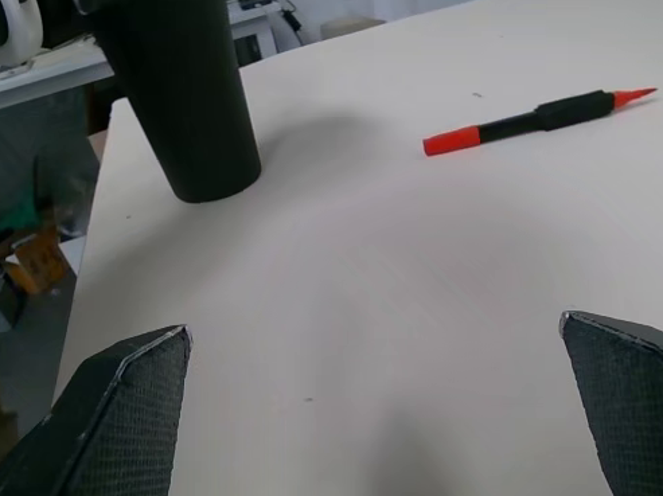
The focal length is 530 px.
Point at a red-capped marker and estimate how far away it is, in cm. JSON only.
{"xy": [537, 120], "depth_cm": 30.8}
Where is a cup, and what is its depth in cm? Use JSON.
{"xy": [180, 89], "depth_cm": 28.9}
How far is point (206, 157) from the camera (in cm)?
31.9
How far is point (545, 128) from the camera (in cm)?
30.8
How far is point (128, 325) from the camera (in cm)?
25.1
